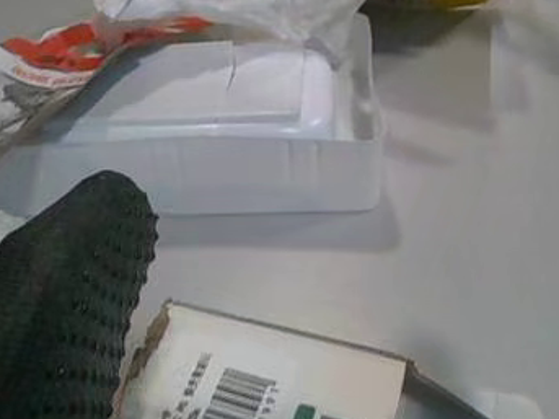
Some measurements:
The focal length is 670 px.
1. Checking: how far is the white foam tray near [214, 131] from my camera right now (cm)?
22.0 cm
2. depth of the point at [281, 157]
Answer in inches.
8.5 in
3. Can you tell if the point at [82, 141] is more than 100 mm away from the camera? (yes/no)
yes
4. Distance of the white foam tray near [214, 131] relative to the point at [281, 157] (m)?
0.024 m
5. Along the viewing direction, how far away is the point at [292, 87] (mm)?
232 mm
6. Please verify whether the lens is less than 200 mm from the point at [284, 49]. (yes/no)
no
